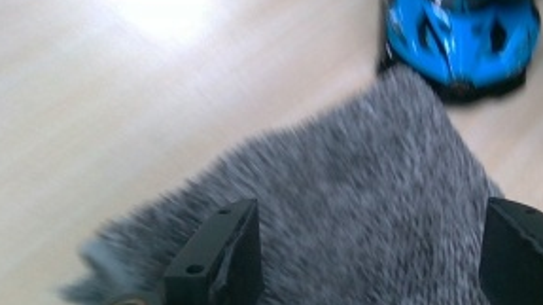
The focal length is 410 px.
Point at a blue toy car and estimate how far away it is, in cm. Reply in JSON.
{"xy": [460, 35], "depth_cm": 16.7}
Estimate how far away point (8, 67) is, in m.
0.181
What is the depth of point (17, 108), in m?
0.172
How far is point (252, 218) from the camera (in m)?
0.096
